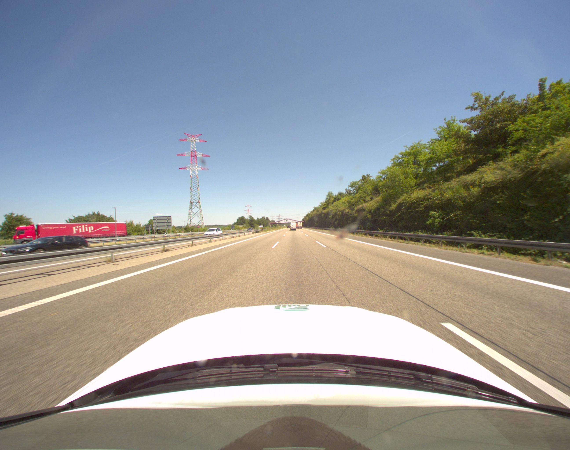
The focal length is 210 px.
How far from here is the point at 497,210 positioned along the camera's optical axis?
13.2 metres

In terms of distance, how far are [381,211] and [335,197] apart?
1951 inches

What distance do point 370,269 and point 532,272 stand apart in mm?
4609

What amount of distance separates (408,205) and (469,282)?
19583mm

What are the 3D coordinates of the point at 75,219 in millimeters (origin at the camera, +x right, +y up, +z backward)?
(-52872, 1081, -52732)

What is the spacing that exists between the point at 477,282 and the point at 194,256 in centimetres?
1136

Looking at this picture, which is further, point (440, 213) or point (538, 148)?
point (440, 213)

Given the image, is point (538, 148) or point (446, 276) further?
point (538, 148)

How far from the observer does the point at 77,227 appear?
44995mm

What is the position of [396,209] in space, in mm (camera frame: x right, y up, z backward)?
(13214, 1758, -26204)

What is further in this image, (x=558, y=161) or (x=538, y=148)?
(x=538, y=148)

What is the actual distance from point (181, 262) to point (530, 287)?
11260mm

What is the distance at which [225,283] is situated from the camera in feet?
18.9

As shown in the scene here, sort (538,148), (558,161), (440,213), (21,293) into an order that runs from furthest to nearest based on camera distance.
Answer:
(440,213) → (538,148) → (558,161) → (21,293)

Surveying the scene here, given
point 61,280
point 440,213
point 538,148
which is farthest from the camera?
point 440,213

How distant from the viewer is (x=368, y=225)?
3459 centimetres

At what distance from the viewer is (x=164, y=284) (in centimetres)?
568

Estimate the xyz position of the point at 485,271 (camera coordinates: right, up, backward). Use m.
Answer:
(6.16, -1.48, -6.70)

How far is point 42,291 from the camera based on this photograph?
5.21 metres

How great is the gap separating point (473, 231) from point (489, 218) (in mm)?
1337

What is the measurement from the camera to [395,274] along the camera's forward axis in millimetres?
6500

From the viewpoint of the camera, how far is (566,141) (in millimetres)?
9948

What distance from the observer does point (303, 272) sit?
687 cm
